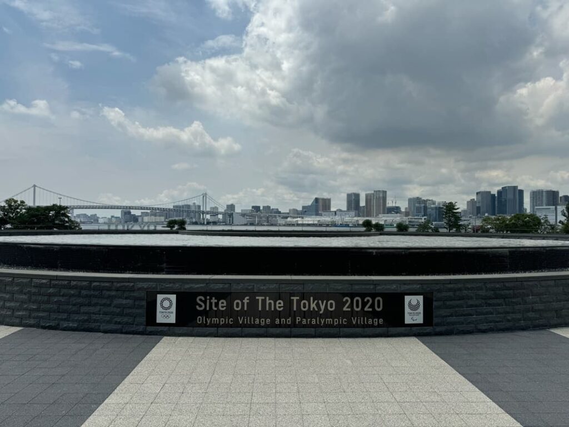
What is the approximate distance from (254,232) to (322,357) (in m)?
13.0

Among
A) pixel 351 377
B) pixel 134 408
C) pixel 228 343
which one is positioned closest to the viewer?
pixel 134 408

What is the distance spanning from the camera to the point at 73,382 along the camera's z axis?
494 cm

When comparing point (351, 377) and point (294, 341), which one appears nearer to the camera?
point (351, 377)

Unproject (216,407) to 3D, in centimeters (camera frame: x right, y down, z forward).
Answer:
(-75, 215, 429)

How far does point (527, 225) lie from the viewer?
4462 cm

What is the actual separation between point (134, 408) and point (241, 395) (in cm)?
119

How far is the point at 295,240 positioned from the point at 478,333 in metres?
8.80

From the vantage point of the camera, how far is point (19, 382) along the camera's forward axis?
4.92 m

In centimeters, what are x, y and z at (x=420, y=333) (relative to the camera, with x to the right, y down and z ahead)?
(241, 213, 688)

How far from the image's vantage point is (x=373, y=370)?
5395 mm

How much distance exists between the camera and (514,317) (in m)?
7.20

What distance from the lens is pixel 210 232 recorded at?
19.9 meters

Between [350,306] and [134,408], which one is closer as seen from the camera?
[134,408]

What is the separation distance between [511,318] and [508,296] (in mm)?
420

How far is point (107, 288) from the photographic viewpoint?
6906 millimetres

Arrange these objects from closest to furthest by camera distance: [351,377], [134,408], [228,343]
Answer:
[134,408] < [351,377] < [228,343]

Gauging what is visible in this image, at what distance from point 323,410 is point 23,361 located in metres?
4.44

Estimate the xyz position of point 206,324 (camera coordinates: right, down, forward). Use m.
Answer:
(-1.37, 1.95, 6.81)

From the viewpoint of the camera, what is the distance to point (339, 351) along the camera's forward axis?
20.2 feet

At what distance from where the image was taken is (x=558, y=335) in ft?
22.9

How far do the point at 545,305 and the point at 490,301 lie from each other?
126 centimetres
